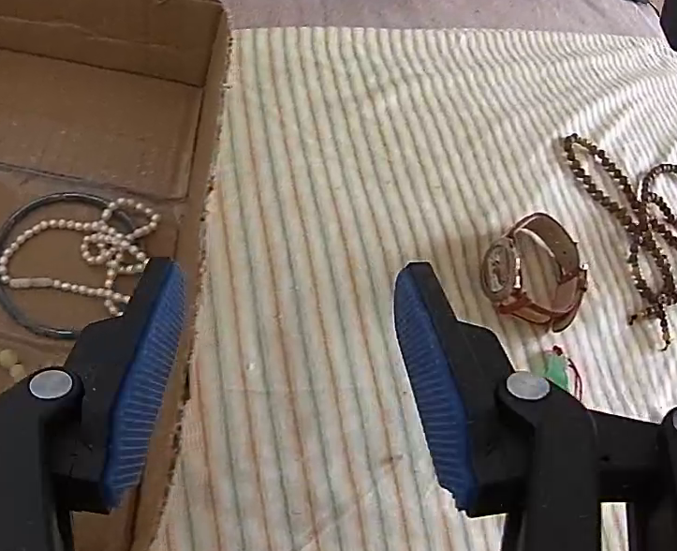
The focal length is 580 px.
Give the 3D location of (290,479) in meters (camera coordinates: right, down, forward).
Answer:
(-0.017, 0.084, 0.226)

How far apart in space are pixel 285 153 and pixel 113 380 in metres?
0.23

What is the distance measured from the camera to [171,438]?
0.528 feet

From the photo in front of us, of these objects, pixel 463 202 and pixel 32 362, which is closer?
pixel 32 362

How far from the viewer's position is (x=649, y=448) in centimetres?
7.7

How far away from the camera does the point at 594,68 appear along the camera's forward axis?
42.0 cm

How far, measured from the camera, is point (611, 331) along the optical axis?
30.7cm

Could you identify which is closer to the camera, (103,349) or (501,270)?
(103,349)

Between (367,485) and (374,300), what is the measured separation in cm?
8.7

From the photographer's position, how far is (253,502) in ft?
0.71

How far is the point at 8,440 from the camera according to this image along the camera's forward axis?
0.218 feet

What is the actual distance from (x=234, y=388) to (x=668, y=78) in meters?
0.46

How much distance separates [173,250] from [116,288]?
31 millimetres

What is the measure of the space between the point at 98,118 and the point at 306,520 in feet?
0.69

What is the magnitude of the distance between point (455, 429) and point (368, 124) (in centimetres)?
26.1

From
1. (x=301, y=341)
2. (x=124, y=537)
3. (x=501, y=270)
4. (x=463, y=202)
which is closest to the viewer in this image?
(x=124, y=537)

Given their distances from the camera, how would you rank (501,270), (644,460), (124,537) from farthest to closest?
(501,270), (124,537), (644,460)

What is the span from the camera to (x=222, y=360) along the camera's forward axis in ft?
0.78

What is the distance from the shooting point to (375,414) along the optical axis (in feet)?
0.81

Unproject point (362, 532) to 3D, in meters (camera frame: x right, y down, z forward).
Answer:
(0.012, 0.108, 0.224)

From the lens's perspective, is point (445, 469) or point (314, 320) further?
point (314, 320)

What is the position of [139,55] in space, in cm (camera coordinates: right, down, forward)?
(-10.5, -11.3, 27.4)

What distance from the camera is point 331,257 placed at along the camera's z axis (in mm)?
275
